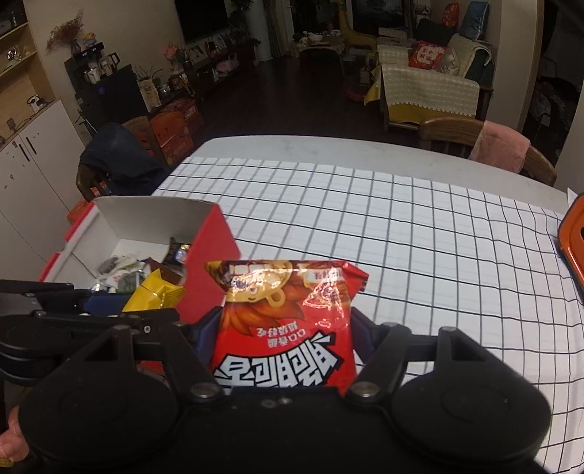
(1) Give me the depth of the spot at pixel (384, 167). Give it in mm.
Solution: About 504 millimetres.
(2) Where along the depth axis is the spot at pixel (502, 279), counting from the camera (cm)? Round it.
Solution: About 32 centimetres.
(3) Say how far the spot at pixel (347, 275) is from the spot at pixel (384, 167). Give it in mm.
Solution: About 434 millimetres.
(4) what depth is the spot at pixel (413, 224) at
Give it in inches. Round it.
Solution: About 16 inches.
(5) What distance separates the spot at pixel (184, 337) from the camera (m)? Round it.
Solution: About 0.08 metres.
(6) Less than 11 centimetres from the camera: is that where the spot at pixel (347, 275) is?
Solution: No.
